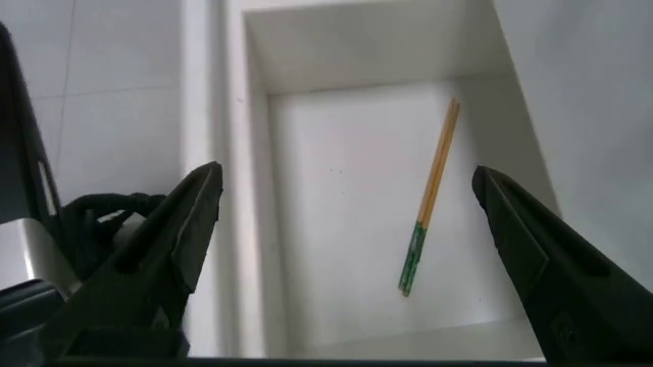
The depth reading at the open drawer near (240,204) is 9.6 inches.
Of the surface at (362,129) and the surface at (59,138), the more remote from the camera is the surface at (59,138).
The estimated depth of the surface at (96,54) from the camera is 35.7 inches.
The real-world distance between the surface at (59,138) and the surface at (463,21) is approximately 38.1 inches.
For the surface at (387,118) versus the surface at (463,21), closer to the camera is the surface at (463,21).
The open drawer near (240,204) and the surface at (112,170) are 28.8 inches apart.
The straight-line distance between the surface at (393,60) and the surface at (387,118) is 2.9 inches.
